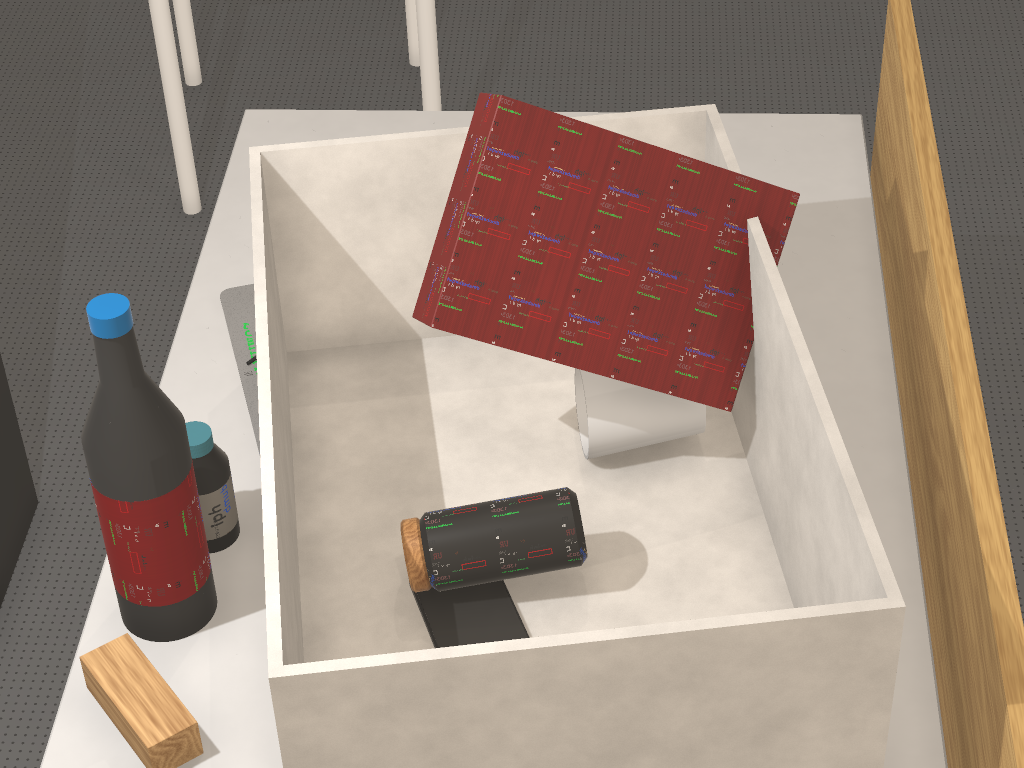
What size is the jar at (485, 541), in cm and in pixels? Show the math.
Physical span ≈ 13.9 cm
Endpoints: (404, 556), (582, 524)
Span in pixels = sqrt((582 - 404)^2 + (556 - 524)^2) = 181 px
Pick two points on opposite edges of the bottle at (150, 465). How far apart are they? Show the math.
Physical span ≈ 7.4 cm
Endpoints: (90, 477), (191, 457)
Span in pixels = sqrt((191 - 90)^2 + (477 - 457)^2) = 103 px
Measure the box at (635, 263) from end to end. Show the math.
Physical span ≈ 25.7 cm
Endpoints: (446, 205), (751, 300)
Span in pixels = sqrt((751 - 446)^2 + (300 - 205)^2) = 319 px
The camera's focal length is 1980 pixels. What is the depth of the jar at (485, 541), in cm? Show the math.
Distance from the camera = focal length * physical span / span in pixels = 1980 * 13.9 / 181 = 152.1 cm
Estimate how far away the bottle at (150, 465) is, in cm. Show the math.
Distance from the camera = focal length * physical span / span in pixels = 1980 * 7.4 / 103 = 142.3 cm
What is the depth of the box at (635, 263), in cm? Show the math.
Distance from the camera = focal length * physical span / span in pixels = 1980 * 25.7 / 319 = 159.5 cm
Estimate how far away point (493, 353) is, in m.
1.794
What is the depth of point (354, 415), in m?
1.734
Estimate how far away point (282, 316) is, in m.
1.778
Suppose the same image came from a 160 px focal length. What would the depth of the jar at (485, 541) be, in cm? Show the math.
Distance from the camera = focal length * physical span / span in pixels = 160 * 13.9 / 181 = 12.3 cm
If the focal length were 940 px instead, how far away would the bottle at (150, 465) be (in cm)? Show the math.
Distance from the camera = focal length * physical span / span in pixels = 940 * 7.4 / 103 = 67.5 cm
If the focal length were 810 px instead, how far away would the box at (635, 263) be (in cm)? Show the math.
Distance from the camera = focal length * physical span / span in pixels = 810 * 25.7 / 319 = 65.3 cm
